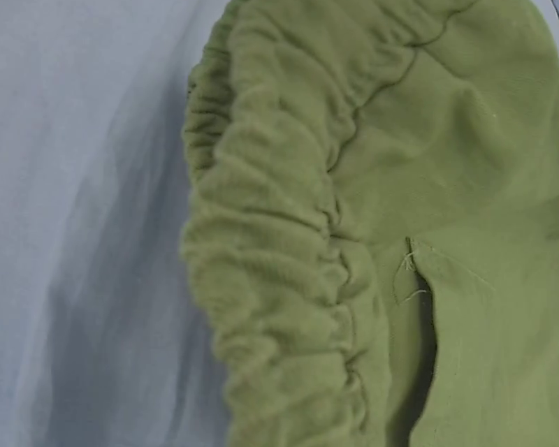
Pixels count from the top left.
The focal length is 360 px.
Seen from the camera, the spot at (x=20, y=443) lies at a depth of 2.7 inches.
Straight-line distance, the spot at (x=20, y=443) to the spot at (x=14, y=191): 2.4 inches.
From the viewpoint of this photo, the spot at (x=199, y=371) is 4.0 inches away.
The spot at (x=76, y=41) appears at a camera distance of 3.3 inches.
